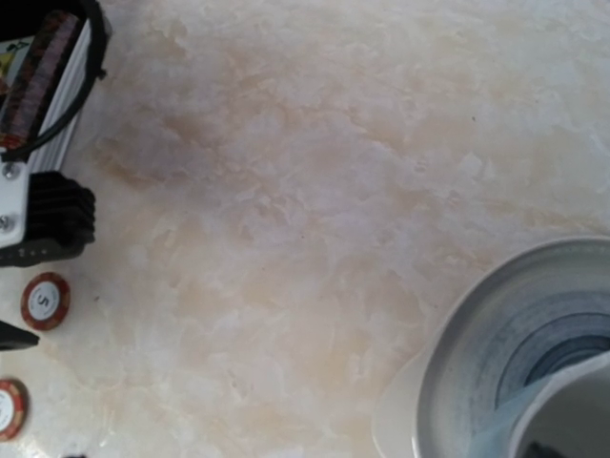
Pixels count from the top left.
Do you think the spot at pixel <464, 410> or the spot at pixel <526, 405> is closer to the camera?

the spot at pixel <526, 405>

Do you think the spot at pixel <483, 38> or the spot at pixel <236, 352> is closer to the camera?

the spot at pixel <236, 352>

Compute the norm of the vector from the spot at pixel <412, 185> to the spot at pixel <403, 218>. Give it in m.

roughly 0.023 m

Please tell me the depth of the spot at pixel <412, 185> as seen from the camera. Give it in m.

roughly 0.293 m

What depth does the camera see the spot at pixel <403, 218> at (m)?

roughly 0.285 m

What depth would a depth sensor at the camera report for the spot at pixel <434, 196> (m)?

roughly 0.287 m

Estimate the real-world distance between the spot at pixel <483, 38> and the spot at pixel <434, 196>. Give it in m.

roughly 0.138 m

